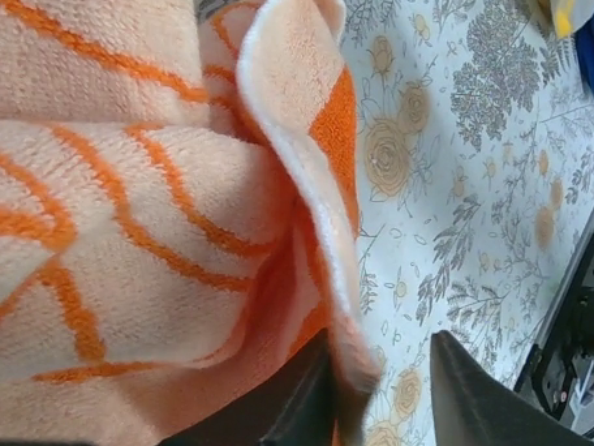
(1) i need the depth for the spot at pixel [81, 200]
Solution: The distance between the lens and the spot at pixel [81, 200] is 115 mm.
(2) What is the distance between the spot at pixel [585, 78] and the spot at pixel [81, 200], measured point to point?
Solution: From the spot at pixel [585, 78] to the spot at pixel [81, 200] it is 549 mm.
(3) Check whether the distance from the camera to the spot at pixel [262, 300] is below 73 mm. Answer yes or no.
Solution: No.
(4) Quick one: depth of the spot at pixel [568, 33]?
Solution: From the viewpoint of this photo, the spot at pixel [568, 33] is 457 mm away.
